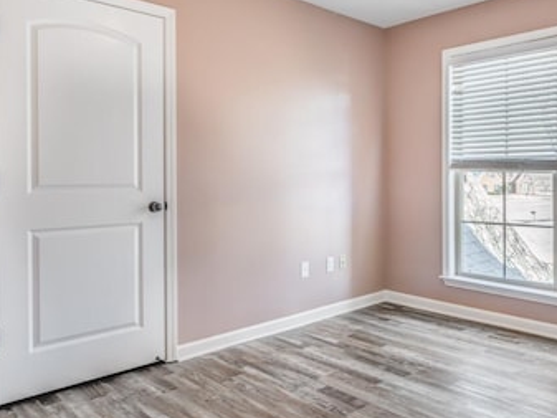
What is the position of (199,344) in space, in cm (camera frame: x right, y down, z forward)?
(-48, 87, 346)

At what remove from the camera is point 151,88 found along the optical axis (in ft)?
10.5

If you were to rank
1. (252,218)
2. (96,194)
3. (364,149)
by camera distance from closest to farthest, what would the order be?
(96,194) → (252,218) → (364,149)

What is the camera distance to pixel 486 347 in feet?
10.5

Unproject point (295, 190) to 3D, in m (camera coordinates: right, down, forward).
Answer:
(0.15, -0.15, 3.91)

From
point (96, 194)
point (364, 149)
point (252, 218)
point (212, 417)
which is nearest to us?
point (212, 417)

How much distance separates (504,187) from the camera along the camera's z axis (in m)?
3.64

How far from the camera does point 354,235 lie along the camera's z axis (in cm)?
434

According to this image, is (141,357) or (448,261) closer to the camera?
(141,357)

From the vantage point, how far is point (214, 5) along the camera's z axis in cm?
341

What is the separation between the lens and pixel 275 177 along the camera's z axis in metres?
3.78

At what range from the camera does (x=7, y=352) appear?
2867mm

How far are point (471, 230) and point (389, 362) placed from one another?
4.81 feet

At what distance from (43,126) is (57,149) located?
0.44 feet

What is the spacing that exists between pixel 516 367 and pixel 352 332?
1225 millimetres

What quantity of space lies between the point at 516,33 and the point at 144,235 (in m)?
2.94

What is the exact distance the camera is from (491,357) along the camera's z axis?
3.01 meters

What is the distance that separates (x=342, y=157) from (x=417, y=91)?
897 mm

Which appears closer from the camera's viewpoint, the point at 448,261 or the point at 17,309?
the point at 17,309

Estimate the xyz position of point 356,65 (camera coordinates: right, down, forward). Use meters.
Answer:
(0.69, -1.26, 4.24)

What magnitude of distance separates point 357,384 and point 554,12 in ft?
9.23

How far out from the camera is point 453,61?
12.7 ft

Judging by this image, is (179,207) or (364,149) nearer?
(179,207)
